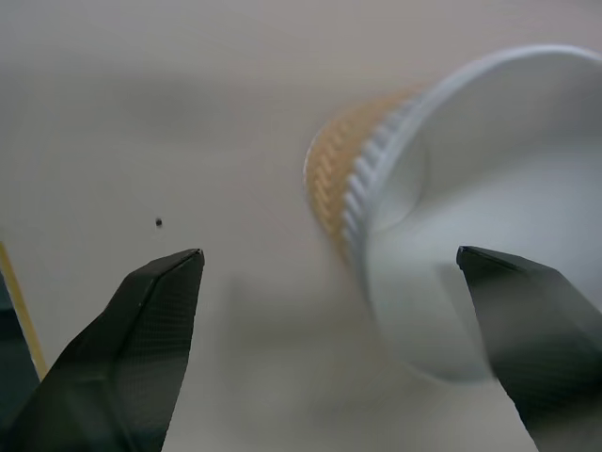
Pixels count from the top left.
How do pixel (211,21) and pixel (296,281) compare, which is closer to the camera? pixel (211,21)
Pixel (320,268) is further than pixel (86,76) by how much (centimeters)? around 3.0 cm
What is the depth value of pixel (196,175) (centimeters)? around 14.4 cm
